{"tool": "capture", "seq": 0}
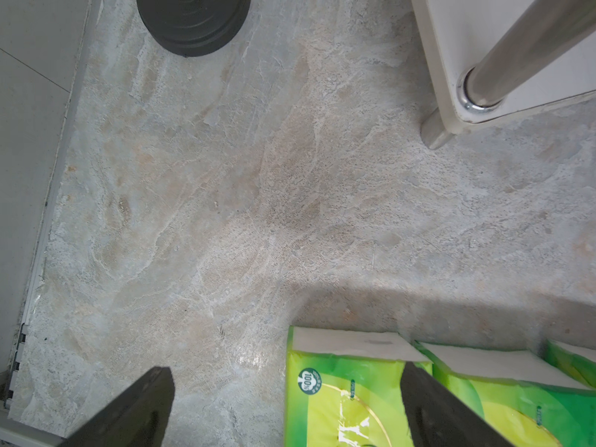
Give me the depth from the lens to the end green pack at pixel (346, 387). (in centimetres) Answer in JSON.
{"result_cm": 16.0}

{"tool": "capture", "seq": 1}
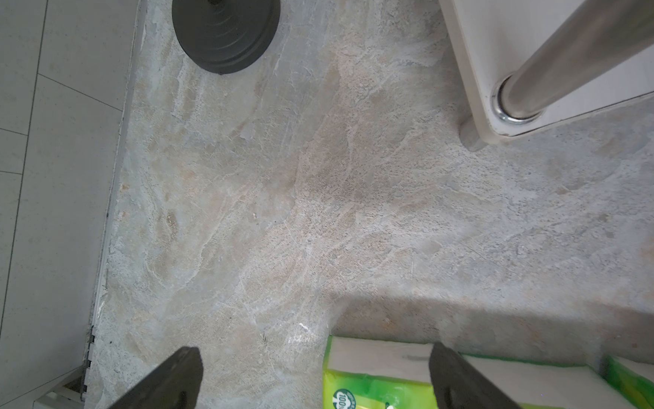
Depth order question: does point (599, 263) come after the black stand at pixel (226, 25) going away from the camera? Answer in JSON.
{"result": false}

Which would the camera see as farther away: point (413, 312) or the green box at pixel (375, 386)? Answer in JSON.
{"result": "point (413, 312)"}

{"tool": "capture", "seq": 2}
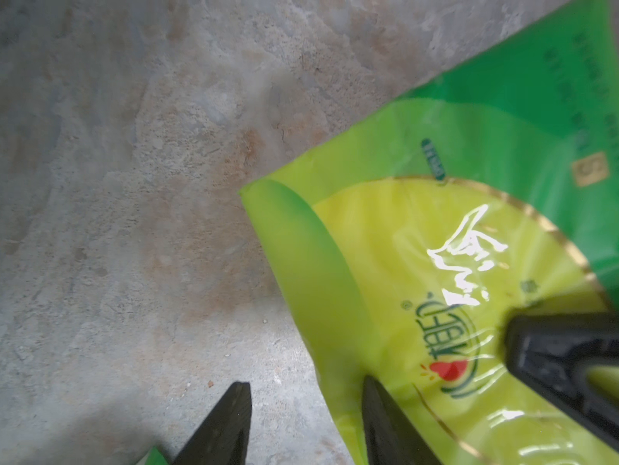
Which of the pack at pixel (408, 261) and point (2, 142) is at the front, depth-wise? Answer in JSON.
{"result": "pack at pixel (408, 261)"}

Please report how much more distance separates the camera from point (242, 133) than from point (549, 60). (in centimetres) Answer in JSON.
{"result_cm": 5.3}

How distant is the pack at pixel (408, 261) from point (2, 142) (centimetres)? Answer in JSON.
{"result_cm": 18.6}

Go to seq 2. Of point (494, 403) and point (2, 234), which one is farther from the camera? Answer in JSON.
{"result": "point (2, 234)"}

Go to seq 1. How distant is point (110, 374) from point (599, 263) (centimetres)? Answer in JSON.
{"result_cm": 47.6}

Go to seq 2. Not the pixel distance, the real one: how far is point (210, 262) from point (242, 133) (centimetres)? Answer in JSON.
{"result_cm": 6.1}

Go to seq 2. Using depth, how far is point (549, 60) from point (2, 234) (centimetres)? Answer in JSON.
{"result_cm": 22.6}

